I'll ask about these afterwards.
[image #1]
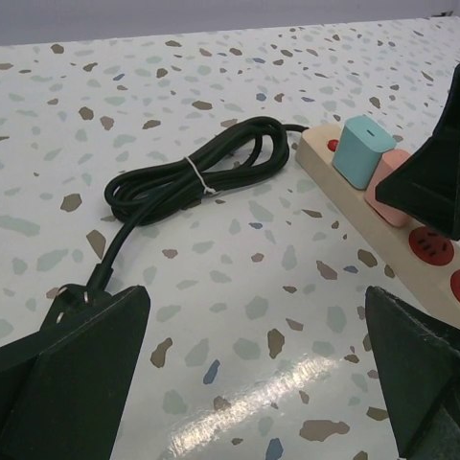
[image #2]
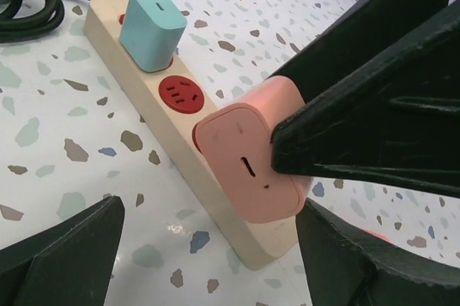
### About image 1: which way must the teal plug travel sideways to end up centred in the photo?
left

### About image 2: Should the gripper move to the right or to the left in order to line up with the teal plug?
left

